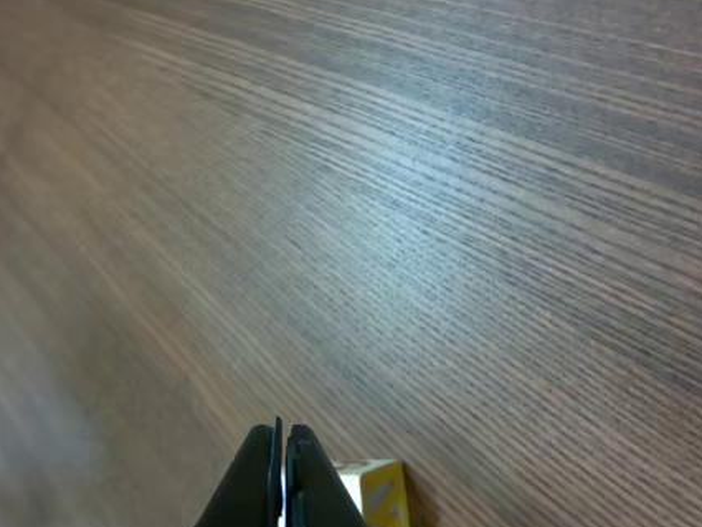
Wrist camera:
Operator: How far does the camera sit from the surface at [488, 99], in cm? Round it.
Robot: 17 cm
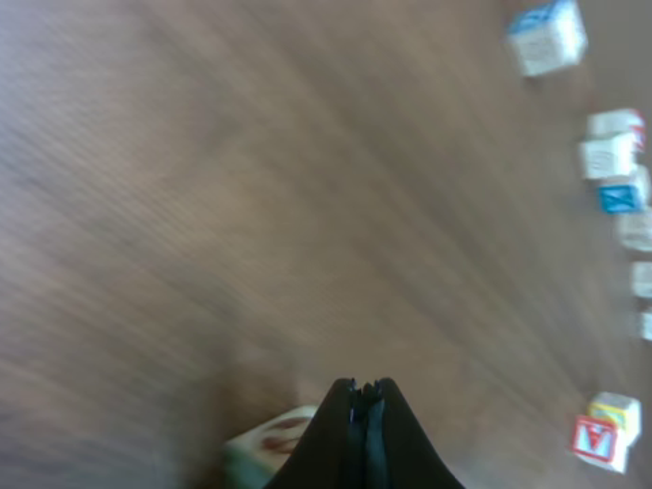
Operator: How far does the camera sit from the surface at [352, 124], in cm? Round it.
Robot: 18 cm
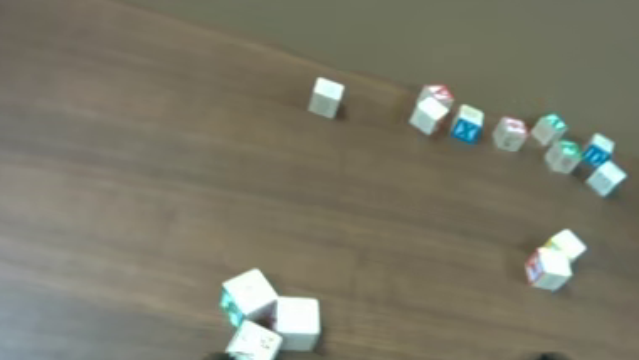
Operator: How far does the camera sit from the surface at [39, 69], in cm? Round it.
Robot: 56 cm
